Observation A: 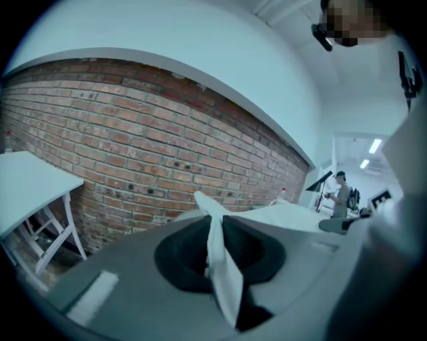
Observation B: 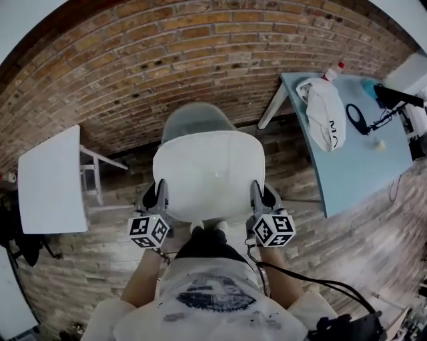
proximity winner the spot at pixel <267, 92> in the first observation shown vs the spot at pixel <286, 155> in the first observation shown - the spot at pixel <267, 92> in the first observation shown
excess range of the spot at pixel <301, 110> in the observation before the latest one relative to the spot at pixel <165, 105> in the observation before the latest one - 32.5 centimeters
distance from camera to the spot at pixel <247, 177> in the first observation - 75.0 centimeters
